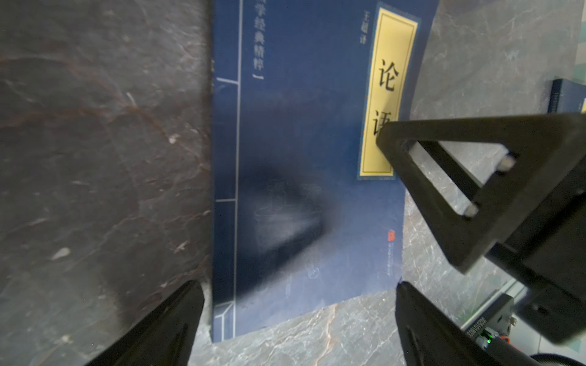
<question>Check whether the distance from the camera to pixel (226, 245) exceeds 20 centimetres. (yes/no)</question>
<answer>No</answer>
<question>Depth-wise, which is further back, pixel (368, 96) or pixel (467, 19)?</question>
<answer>Pixel (467, 19)</answer>
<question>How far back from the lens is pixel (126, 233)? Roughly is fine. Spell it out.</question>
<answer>Nine centimetres</answer>
